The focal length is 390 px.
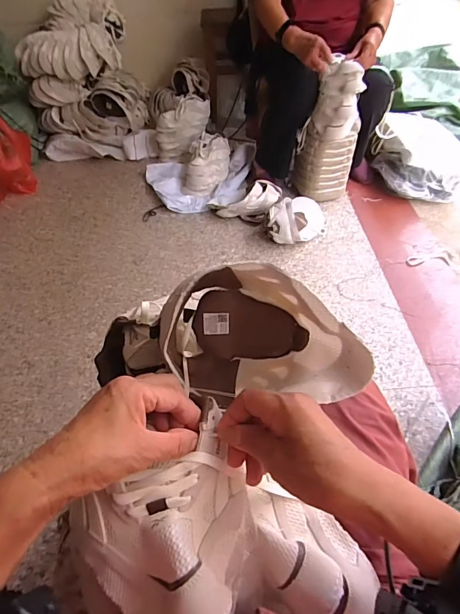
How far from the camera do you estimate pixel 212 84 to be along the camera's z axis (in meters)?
1.806

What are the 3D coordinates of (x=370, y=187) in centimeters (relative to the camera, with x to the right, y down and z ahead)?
(55.2, -46.9, 154.7)

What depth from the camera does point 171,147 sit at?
63.72 inches

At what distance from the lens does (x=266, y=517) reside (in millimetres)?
357

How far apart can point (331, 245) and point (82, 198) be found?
3.116ft

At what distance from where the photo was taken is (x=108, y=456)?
0.266 m

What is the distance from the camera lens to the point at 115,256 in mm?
1296

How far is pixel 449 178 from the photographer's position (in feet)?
4.773

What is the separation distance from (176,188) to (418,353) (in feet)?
3.389

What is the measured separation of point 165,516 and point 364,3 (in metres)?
1.608

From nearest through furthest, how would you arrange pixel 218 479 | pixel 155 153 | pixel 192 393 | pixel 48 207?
1. pixel 218 479
2. pixel 192 393
3. pixel 48 207
4. pixel 155 153

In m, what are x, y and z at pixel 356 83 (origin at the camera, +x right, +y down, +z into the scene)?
(0.373, -0.659, 1.161)

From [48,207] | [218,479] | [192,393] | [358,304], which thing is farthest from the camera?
[48,207]

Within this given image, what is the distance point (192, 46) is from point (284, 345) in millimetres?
2262

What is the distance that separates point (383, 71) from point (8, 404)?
142.5 cm

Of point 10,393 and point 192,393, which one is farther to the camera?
point 10,393

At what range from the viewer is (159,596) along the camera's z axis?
0.913 ft

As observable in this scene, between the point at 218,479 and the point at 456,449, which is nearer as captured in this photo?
the point at 218,479

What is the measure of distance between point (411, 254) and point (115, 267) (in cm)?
95.9

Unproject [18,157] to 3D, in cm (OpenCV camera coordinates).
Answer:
(-80.4, -56.7, 149.9)

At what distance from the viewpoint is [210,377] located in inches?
16.87

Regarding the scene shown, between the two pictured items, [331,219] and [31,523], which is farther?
[331,219]

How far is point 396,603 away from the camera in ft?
0.819
